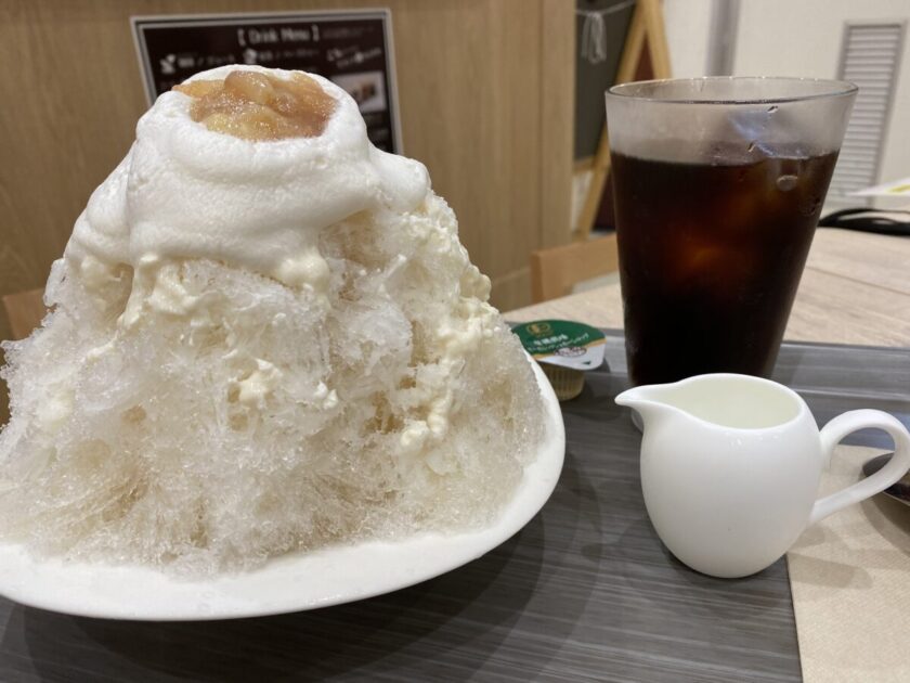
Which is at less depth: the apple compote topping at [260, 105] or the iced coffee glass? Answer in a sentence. That's the apple compote topping.
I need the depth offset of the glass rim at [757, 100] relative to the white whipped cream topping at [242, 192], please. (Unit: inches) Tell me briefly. About 2.7 inches further away.
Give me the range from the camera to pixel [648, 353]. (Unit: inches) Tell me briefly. Somewhere near 14.4 inches.
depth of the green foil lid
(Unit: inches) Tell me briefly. About 15.7 inches.
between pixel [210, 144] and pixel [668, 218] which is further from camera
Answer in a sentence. It's pixel [668, 218].
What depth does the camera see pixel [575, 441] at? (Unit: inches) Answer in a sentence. It's 14.0 inches away.
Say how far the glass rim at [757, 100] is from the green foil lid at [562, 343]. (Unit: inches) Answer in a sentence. I'd say 5.0 inches.
